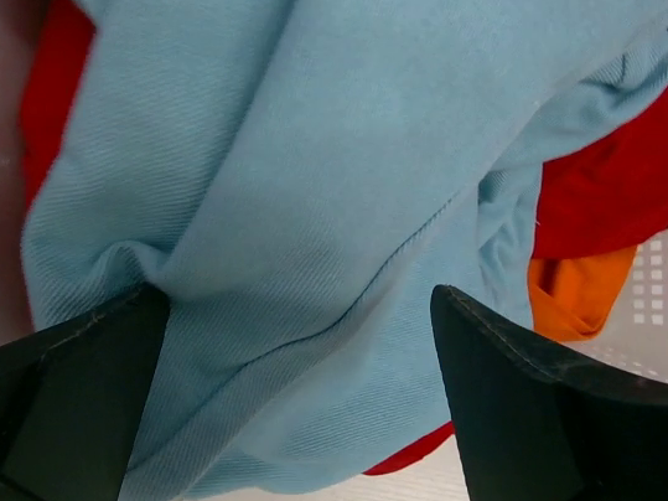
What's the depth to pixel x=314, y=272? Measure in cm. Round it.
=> 13
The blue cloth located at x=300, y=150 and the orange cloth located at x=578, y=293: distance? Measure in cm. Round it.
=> 30
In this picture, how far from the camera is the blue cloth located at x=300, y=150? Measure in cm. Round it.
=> 12
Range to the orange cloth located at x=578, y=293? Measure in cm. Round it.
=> 36
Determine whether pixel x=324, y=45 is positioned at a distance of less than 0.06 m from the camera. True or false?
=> false
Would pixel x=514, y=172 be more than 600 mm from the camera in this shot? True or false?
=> false
